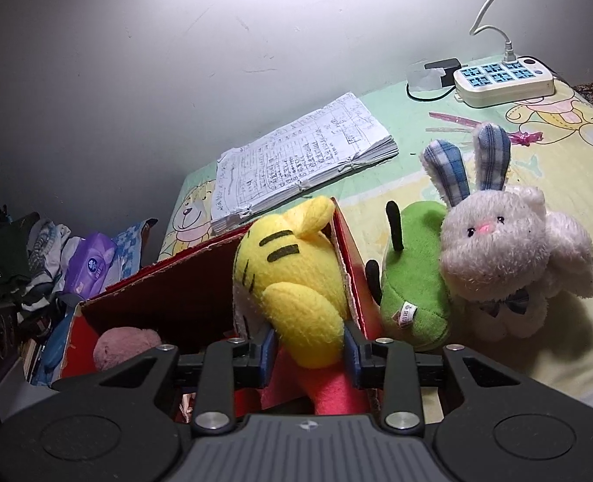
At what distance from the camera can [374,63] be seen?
1.704 ft

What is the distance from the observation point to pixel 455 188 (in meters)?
0.204

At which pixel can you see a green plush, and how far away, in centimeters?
(414, 277), 22.0 centimeters

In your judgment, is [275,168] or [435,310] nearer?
[435,310]

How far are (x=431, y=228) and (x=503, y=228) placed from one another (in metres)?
0.072

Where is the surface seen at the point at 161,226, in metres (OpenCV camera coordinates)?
(-0.333, -0.037, 0.756)

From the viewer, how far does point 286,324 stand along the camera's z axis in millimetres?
122

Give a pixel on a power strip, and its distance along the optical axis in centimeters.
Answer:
[501,79], 37.9 centimeters

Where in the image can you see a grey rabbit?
[506,264]

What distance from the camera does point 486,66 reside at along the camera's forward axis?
16.43 inches

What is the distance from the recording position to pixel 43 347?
1.814 feet

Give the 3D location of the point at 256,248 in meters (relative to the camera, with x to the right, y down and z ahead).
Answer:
(-0.021, 0.004, 0.171)

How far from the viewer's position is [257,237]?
174mm

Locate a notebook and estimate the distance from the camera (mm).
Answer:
(301, 164), 455 mm

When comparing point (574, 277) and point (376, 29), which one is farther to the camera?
point (376, 29)

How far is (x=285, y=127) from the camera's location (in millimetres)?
572

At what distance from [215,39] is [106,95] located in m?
0.246

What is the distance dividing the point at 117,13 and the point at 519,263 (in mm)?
660

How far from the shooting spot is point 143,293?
0.273 meters

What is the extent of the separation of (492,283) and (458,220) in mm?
48

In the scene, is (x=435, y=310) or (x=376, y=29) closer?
(x=435, y=310)
